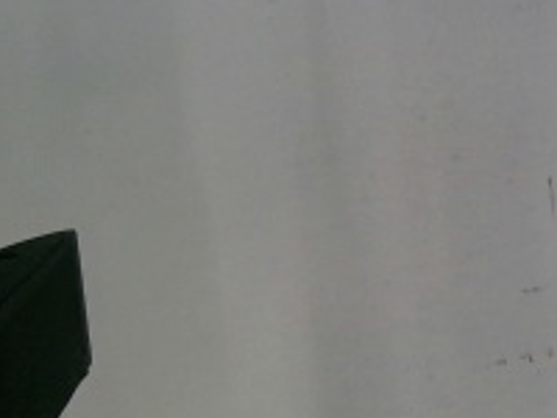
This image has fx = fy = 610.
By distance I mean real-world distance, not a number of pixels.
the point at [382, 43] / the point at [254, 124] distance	6.1 cm
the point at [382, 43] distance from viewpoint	24.2 cm
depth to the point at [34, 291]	8.2 cm
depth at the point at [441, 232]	24.2 cm
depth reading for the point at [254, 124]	24.4 cm
